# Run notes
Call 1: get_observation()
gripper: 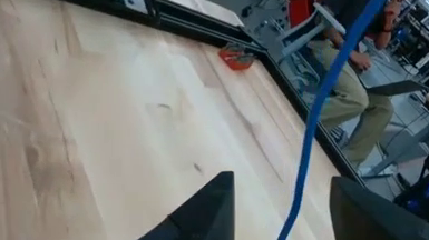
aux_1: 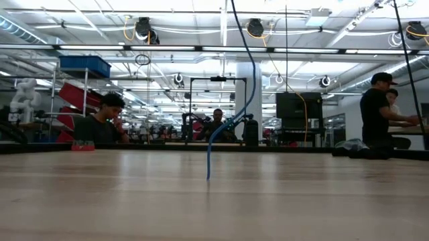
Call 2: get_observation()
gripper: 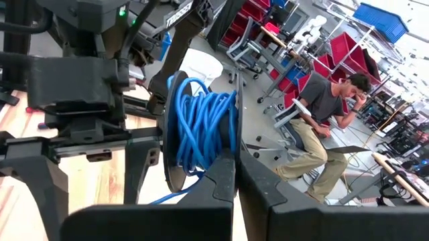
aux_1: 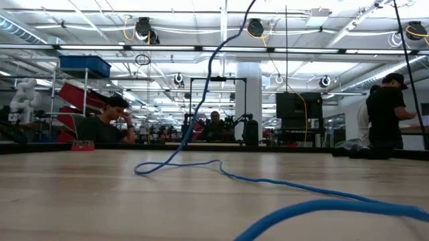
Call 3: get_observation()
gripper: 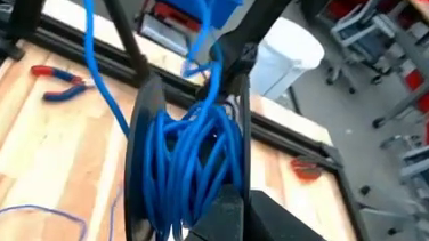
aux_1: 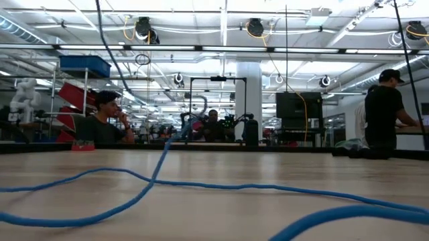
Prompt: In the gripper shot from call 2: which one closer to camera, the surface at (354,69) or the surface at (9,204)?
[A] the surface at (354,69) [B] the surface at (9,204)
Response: [B]

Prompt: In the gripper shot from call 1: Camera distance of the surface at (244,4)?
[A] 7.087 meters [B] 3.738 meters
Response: [B]

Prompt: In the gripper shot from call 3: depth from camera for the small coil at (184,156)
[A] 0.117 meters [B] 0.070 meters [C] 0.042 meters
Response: [A]

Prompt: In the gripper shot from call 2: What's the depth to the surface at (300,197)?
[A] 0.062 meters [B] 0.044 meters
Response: [A]

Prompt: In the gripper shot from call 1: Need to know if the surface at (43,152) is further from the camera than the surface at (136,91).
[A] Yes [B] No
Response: [B]

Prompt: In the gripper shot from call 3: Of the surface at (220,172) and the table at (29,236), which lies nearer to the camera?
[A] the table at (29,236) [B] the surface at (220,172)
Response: [B]

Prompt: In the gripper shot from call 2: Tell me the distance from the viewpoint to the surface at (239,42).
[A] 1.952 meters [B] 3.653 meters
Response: [B]

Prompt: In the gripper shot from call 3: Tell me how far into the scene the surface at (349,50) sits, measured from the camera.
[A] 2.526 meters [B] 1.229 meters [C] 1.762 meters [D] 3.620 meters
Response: [D]

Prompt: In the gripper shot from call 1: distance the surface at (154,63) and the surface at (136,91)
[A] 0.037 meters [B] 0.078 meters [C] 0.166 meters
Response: [B]

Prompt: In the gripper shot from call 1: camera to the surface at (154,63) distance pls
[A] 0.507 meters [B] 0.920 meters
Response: [A]

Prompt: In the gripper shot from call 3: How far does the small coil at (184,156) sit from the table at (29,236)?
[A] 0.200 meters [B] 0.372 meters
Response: [B]

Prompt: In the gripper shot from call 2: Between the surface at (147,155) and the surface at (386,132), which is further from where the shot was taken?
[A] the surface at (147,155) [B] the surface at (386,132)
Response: [B]

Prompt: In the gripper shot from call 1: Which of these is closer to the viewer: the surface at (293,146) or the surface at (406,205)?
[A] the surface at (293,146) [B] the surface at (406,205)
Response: [A]

